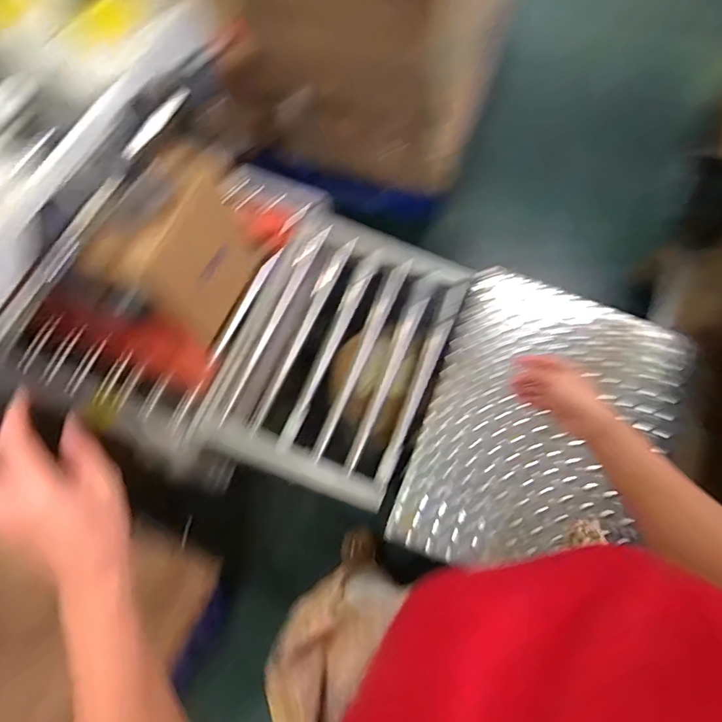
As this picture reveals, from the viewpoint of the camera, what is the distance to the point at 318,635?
0.619 meters

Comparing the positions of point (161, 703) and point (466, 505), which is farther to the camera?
point (466, 505)

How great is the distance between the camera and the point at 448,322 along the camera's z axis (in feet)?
3.618

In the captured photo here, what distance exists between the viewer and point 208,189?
85.2cm

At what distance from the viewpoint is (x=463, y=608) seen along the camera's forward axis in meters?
0.295

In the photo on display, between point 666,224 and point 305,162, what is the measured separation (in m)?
1.609

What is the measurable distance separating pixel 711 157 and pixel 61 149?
2.069 m

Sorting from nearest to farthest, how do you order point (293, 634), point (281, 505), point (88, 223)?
point (293, 634), point (88, 223), point (281, 505)

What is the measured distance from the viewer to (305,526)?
1599 mm

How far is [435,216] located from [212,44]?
1680 millimetres

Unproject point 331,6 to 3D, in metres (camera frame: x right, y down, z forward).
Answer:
(-0.069, -0.838, 1.123)

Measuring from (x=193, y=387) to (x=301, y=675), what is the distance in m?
0.614

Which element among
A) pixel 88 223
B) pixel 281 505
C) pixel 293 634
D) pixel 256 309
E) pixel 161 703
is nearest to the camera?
pixel 161 703

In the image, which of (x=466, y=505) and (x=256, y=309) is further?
(x=256, y=309)

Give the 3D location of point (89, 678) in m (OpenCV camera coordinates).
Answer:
(-0.196, 0.229, 0.342)

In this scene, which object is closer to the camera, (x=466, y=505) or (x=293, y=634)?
(x=293, y=634)

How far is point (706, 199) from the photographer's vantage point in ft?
6.051

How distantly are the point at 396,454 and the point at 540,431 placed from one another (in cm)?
33.5

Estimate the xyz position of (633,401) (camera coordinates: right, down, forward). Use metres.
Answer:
(0.622, 0.092, 1.085)

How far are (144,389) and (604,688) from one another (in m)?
0.971

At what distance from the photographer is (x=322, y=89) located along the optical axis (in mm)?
1343

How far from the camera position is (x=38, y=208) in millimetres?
710

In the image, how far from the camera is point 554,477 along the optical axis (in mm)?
1021
